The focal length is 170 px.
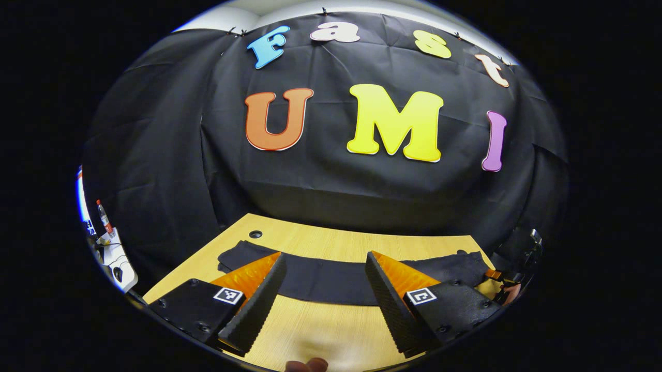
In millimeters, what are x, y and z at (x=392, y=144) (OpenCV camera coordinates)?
(207, -169, 508)

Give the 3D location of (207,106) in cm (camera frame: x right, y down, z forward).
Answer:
(-60.3, -46.4, 54.3)

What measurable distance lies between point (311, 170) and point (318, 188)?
0.264 feet

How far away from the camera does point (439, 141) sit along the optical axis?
479 millimetres

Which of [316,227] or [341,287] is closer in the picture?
[341,287]

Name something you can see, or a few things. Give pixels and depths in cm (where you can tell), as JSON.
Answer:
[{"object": "cuffs", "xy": [233, 252], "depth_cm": 42.1}, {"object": "legs", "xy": [326, 276], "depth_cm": 38.0}, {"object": "pale wooden table", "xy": [320, 330]}]

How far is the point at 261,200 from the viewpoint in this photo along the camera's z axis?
0.671m

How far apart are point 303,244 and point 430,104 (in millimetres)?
718

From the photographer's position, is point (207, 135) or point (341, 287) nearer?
point (341, 287)

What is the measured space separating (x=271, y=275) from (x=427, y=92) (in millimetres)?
688

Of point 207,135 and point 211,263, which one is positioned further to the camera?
point 207,135

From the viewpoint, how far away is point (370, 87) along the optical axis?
1.492 feet

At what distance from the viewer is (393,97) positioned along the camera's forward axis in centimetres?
45.4

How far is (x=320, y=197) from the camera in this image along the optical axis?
0.611m

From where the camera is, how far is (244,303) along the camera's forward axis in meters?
0.061

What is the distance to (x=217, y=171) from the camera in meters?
0.668

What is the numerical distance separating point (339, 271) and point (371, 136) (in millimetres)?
482

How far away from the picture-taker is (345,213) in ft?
2.028
